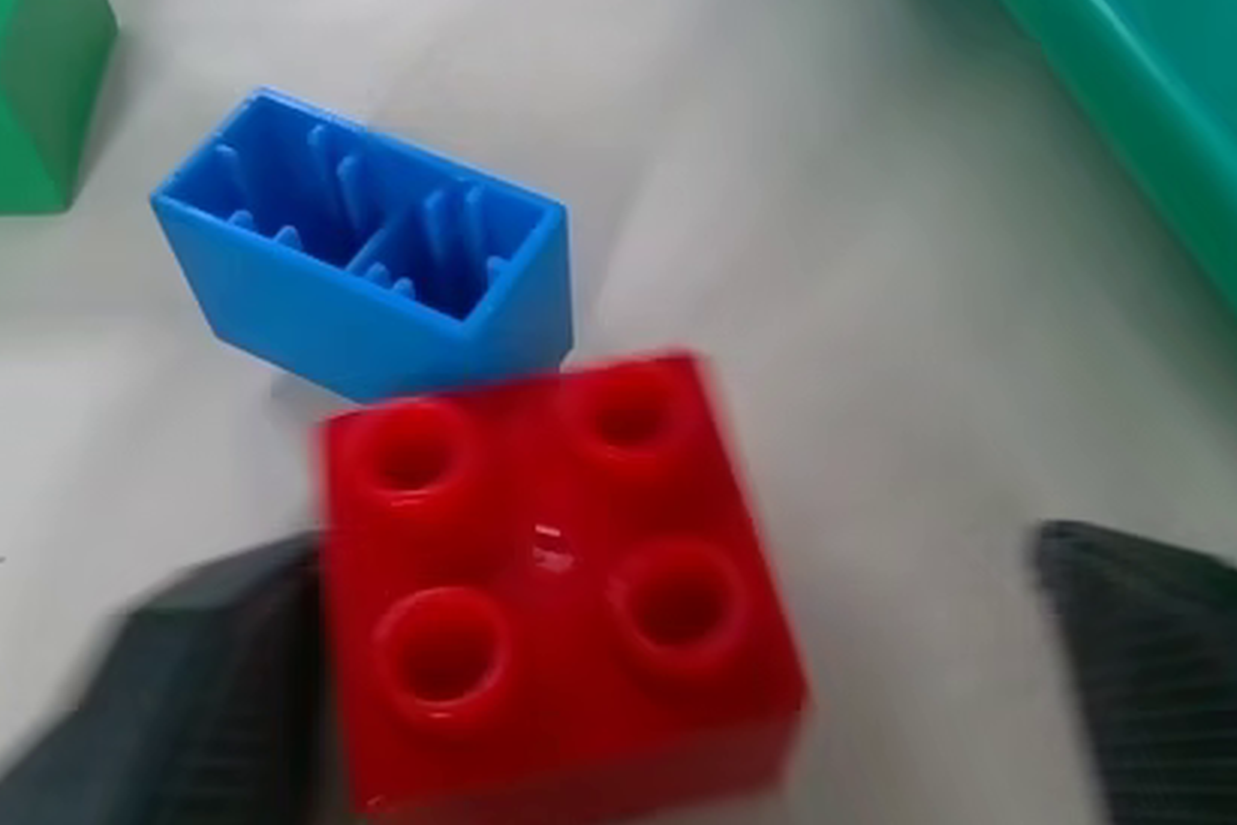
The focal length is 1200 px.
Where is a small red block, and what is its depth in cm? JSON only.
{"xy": [567, 651], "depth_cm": 8.4}
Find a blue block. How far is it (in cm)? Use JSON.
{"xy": [386, 272], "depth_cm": 10.3}
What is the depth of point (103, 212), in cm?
12.9
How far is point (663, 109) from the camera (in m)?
0.14
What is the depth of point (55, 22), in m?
0.13
